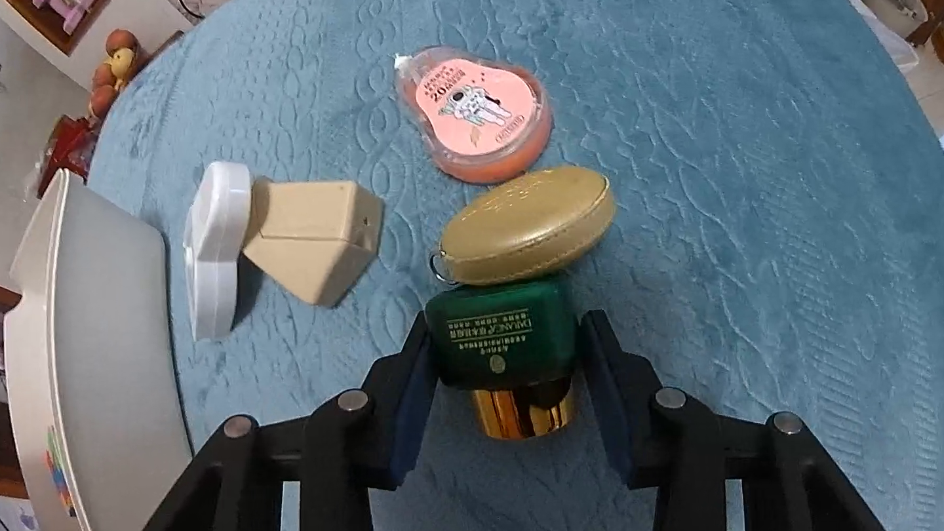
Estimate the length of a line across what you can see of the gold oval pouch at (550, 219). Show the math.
Real size: about 4.8 cm
Endpoints: (436, 254), (614, 200)
Size in the image = sqrt((614 - 436)^2 + (254 - 200)^2) = 186 px
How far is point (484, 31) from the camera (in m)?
0.178
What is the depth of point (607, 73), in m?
0.157
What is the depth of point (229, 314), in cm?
14.2
